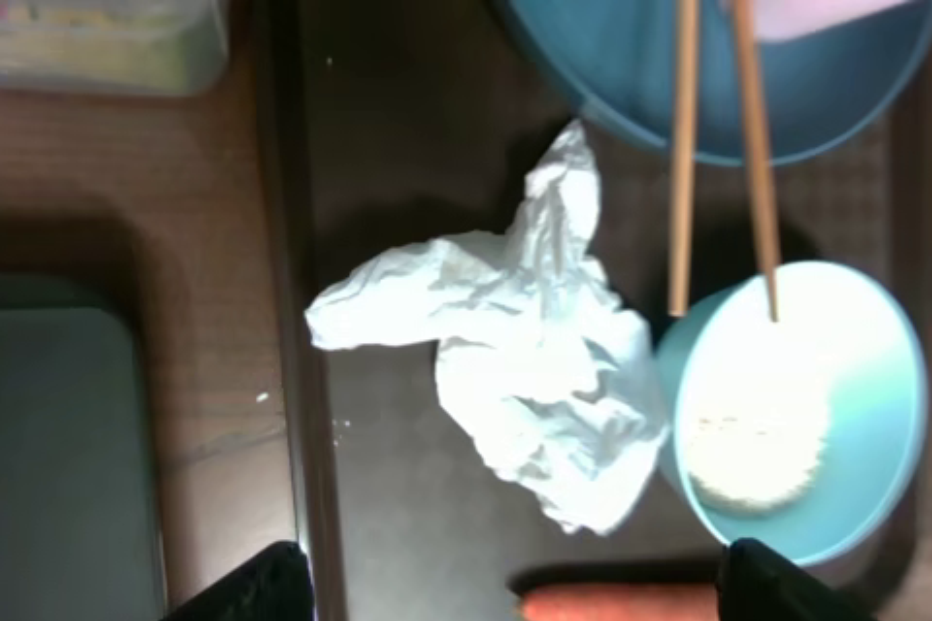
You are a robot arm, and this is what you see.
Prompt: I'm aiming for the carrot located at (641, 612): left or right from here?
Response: Looks like right.

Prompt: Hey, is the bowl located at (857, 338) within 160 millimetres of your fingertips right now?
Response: no

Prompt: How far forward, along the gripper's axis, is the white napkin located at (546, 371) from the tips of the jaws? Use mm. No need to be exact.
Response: 129 millimetres more.

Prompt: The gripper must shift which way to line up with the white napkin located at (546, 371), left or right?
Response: Right for the white napkin located at (546, 371).

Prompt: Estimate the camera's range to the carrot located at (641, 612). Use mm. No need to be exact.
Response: 260 millimetres, roughly.

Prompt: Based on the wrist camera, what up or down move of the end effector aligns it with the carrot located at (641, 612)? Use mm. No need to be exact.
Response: Looks like 140 millimetres down.

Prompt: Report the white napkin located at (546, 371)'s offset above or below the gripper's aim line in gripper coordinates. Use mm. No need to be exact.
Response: Move the gripper 34 millimetres down.

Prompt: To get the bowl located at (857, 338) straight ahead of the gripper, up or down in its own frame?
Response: Go down.

